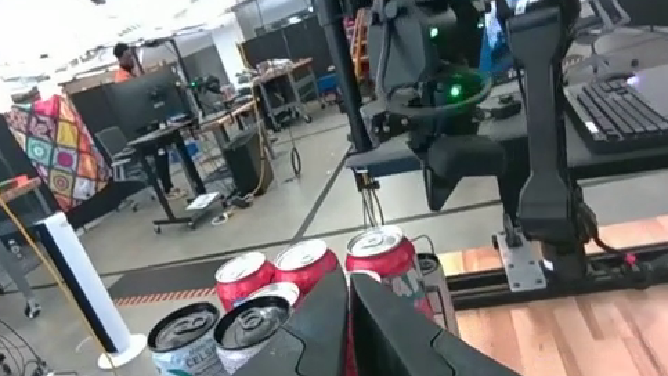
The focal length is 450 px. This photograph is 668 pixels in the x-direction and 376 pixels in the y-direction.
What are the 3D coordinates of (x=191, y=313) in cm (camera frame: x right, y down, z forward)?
(-10.5, 9.2, 31.9)

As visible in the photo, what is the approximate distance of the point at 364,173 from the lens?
1.166 m

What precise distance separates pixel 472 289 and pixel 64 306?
11.854 ft

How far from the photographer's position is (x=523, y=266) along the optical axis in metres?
0.722

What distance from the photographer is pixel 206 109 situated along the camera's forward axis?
5000 mm

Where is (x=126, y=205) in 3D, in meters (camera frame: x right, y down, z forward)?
(-2.619, 0.217, 5.484)

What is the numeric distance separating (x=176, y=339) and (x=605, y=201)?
269.5cm

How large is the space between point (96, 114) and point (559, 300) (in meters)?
5.445

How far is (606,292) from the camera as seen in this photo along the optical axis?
646 mm

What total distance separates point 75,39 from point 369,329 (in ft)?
19.490

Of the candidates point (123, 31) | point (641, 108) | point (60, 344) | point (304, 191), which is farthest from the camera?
point (123, 31)

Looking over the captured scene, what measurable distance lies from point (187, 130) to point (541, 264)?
159.11 inches

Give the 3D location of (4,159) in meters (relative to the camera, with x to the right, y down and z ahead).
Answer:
(-3.338, -0.291, 4.329)

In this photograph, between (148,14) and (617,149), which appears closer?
(617,149)

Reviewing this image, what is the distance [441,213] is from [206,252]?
184.3 cm

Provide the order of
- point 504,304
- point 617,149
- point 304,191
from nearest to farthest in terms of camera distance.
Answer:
point 504,304 → point 617,149 → point 304,191

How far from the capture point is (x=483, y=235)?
2.573m

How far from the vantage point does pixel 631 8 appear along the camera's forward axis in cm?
434.3

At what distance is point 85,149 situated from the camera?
521.9 cm

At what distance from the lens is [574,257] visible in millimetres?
656

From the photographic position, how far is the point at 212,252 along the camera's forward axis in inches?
137.21

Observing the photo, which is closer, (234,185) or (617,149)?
(617,149)

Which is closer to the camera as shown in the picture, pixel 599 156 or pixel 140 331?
pixel 599 156
